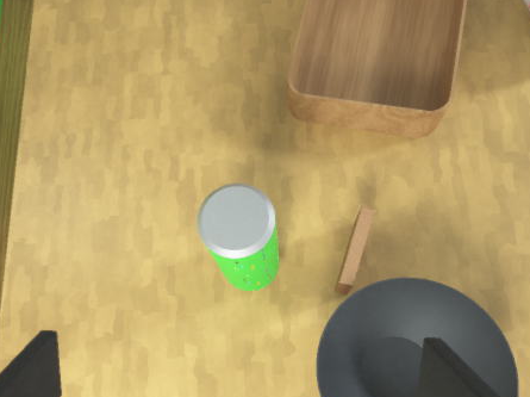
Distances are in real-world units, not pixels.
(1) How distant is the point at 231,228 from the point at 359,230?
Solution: 5.2in.
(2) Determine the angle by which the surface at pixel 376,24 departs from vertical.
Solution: 90 degrees.
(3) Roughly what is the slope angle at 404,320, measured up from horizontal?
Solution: 40 degrees.
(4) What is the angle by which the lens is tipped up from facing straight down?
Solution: 21 degrees.
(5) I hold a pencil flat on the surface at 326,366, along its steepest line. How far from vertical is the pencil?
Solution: 32 degrees.
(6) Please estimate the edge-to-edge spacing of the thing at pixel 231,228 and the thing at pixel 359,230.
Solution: 2.1in.
